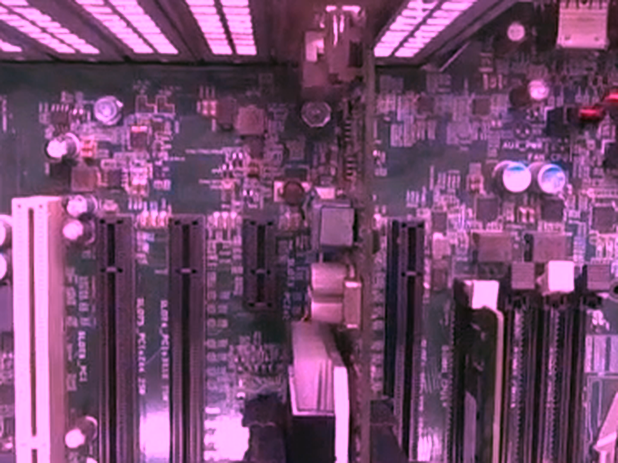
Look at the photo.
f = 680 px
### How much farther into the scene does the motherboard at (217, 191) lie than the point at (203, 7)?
I'd say 2.4 inches.

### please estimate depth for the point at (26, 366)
It's 7.1 inches away.

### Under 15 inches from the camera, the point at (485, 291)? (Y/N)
Y

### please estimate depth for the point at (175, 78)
About 7.3 inches.

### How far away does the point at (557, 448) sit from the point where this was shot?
7.7 inches or so.

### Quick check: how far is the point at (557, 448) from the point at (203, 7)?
It comes to 6.1 inches.

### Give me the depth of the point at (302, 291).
It's about 7.5 inches away.

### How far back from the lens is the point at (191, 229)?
7.3 inches from the camera.

